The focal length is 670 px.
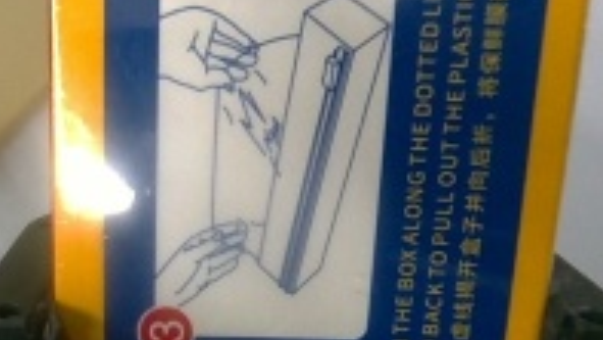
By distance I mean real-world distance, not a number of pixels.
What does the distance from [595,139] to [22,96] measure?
0.832ft

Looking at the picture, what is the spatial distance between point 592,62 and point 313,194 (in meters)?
0.223

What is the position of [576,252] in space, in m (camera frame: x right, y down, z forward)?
(0.094, 0.029, 0.245)

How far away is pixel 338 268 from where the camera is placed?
7.5 centimetres

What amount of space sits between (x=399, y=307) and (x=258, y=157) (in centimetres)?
2.3

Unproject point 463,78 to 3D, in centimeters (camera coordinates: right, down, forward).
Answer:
(1.7, -1.0, 7.5)

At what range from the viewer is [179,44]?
2.81 inches

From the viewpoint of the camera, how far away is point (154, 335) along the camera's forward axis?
0.073 metres

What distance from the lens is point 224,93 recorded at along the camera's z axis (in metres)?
0.072

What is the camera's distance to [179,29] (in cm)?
7.1

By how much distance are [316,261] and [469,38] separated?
0.094 feet

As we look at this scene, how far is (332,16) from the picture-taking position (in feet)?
0.239

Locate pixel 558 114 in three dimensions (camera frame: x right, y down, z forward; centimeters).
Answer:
(2.7, -0.6, 7.7)

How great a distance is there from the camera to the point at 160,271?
2.87 inches

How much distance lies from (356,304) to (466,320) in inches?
0.50

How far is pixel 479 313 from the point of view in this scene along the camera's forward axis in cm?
7.8

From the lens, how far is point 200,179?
0.073 metres
